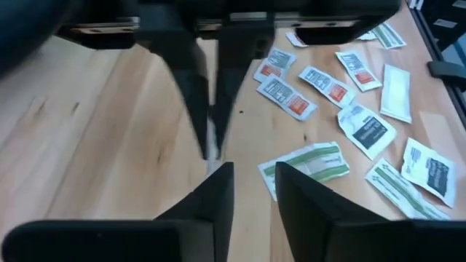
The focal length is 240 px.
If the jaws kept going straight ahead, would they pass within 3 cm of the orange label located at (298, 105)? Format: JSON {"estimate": false}
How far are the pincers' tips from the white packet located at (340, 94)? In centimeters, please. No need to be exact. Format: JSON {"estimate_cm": 20}
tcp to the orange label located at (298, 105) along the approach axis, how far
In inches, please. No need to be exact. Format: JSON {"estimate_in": 6}
